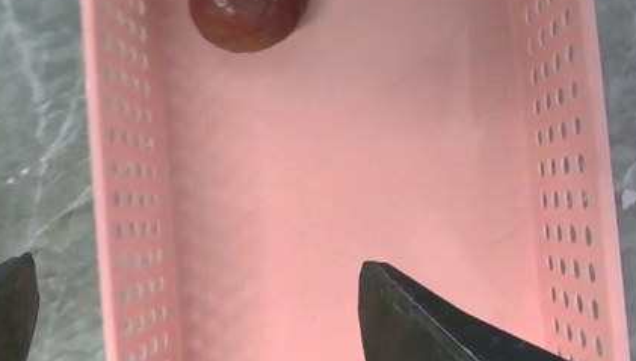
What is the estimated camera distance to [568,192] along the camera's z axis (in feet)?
0.98

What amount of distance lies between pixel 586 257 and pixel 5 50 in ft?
1.07

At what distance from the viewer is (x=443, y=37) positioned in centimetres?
35.5

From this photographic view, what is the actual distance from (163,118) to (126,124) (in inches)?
1.97

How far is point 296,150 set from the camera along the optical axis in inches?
14.06

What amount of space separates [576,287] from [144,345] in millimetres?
196

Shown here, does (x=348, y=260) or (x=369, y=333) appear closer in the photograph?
(x=369, y=333)

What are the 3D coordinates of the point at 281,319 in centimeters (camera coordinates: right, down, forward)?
(-2.1, 7.5, 35.4)

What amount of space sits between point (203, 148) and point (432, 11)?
142mm

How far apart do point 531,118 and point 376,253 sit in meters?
0.10

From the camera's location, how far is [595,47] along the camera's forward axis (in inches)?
10.63

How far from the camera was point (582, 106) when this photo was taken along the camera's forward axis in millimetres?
277

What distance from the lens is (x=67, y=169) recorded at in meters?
0.37

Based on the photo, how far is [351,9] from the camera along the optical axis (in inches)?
14.12

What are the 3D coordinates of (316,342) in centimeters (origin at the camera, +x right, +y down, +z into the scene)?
(-0.2, 8.6, 35.2)

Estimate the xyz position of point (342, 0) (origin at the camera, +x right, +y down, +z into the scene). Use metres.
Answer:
(0.012, -0.096, 0.359)

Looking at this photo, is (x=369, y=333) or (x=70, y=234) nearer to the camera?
(x=369, y=333)

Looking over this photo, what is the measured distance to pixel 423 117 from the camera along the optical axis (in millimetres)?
354

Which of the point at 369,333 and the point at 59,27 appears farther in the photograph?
the point at 59,27

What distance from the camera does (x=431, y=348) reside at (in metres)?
0.10

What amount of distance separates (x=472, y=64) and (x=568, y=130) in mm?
77
